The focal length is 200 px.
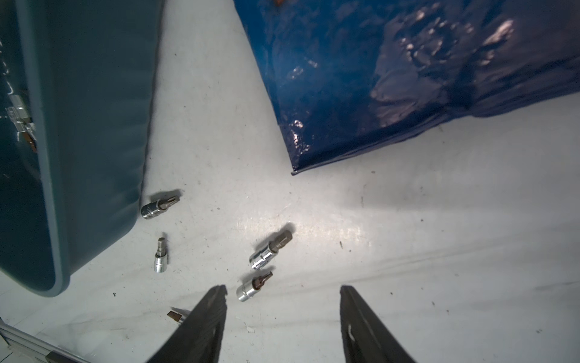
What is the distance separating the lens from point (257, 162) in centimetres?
13.2

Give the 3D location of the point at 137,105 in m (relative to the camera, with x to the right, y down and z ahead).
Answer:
(-0.088, -0.043, 0.123)

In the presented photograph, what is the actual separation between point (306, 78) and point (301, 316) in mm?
163

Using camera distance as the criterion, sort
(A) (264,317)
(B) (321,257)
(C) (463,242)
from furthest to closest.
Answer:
(A) (264,317)
(B) (321,257)
(C) (463,242)

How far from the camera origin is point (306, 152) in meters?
0.11

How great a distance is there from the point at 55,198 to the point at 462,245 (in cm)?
20.9

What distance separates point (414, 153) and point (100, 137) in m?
0.16

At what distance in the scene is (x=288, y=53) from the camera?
9.0 cm

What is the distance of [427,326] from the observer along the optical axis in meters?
0.13

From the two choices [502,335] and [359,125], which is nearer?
[359,125]

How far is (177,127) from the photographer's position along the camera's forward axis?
141 millimetres

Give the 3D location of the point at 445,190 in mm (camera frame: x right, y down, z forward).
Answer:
(84, 4, 105)

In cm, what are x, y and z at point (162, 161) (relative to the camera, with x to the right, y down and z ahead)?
(-9.1, -1.4, 15.4)

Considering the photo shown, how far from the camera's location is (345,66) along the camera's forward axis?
8.5cm

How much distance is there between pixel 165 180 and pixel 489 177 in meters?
0.20

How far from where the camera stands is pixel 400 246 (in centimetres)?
12.2

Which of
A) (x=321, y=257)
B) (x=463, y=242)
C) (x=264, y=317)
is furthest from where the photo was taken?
(x=264, y=317)

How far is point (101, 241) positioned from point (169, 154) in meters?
0.07

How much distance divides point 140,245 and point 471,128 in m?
0.26

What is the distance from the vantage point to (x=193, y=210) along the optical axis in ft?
0.53

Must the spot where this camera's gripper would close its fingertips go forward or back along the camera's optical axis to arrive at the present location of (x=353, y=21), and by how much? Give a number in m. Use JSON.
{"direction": "back", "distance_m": 0.017}

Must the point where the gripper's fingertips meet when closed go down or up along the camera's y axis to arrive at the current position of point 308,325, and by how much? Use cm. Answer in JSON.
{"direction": "down", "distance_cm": 5.9}

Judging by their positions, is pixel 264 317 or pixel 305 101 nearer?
pixel 305 101

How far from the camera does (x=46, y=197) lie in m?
0.10

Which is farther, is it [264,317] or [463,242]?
[264,317]

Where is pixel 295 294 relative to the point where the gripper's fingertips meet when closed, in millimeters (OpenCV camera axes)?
(9, 32, 64)

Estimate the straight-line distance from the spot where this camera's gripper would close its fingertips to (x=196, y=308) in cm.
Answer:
3.9
